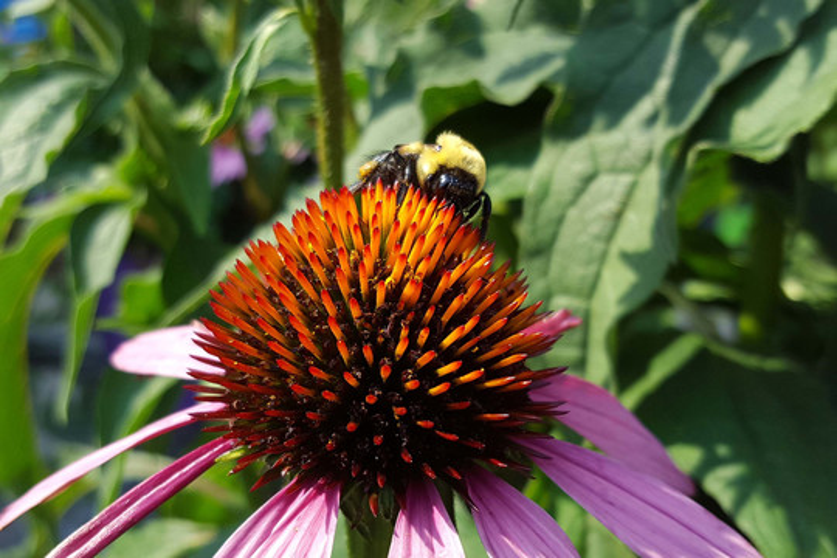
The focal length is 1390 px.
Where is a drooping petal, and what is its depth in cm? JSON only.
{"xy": [611, 428], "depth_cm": 17.0}
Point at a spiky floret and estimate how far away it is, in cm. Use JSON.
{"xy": [372, 347], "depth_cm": 15.8}
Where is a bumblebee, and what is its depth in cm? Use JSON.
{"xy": [434, 172], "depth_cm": 17.3}
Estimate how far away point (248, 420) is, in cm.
15.8
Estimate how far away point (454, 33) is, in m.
0.204
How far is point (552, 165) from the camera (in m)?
0.187
